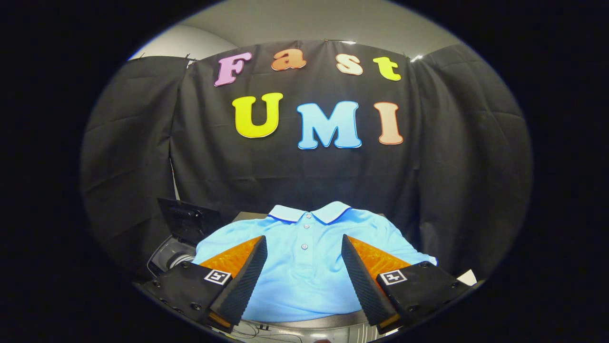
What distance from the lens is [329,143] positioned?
855 millimetres

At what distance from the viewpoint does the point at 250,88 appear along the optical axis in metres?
0.79

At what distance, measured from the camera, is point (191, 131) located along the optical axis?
76.6 cm

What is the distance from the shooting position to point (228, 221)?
3.084ft

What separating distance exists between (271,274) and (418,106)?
115.0 centimetres

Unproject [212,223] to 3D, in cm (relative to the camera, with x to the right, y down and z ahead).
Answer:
(-30.2, 16.2, 40.2)

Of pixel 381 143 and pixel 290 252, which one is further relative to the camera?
pixel 381 143

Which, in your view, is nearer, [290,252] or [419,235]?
[290,252]

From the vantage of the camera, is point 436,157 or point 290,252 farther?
point 436,157

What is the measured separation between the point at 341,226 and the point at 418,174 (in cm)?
82.5

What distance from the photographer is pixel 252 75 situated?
0.77m

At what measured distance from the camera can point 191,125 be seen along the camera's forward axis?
75.7 centimetres

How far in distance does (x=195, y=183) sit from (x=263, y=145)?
55.8 cm

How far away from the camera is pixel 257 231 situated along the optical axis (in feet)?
0.91

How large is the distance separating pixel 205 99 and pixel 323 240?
3.754 ft

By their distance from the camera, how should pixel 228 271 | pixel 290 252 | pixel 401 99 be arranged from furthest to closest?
pixel 401 99 → pixel 290 252 → pixel 228 271

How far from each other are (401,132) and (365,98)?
0.32 metres

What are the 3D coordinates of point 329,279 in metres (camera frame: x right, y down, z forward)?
(0.027, 0.156, 0.164)

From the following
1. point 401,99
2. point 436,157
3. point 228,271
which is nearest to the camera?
point 228,271

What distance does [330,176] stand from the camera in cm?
89.4

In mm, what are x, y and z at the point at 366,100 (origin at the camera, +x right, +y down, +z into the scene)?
(338, -526, 778)

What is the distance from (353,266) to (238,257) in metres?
0.09

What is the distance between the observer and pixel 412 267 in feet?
0.21
